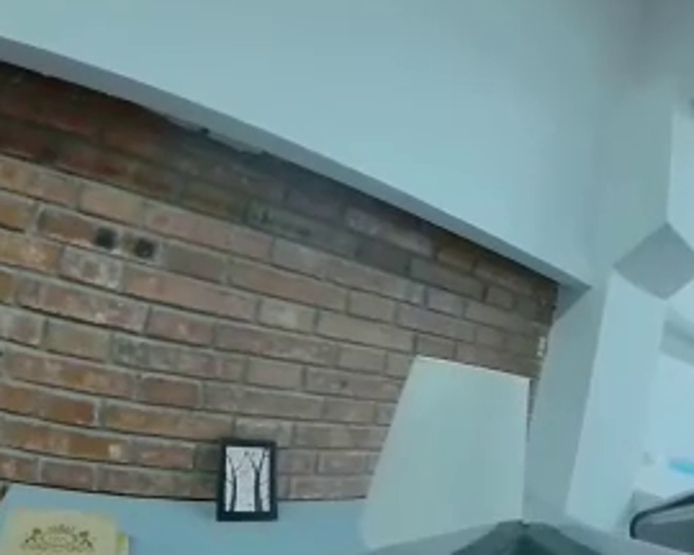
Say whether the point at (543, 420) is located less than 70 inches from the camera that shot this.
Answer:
Yes
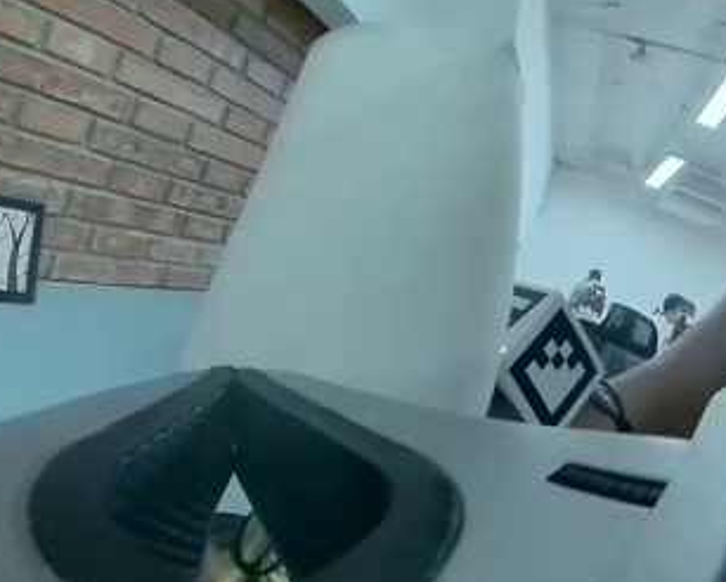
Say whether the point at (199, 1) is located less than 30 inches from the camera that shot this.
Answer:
Yes
